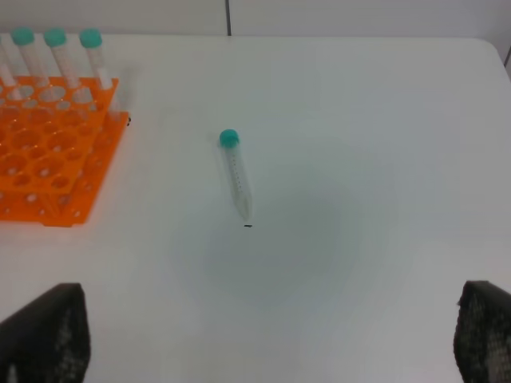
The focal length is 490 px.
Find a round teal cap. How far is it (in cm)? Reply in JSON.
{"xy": [89, 36], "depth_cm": 47.7}
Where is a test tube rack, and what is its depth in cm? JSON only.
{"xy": [59, 143], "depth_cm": 48.4}
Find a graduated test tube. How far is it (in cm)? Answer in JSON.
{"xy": [229, 140], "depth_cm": 54.0}
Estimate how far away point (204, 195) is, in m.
0.50
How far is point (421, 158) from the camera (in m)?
0.53
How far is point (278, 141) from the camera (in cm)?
55.2
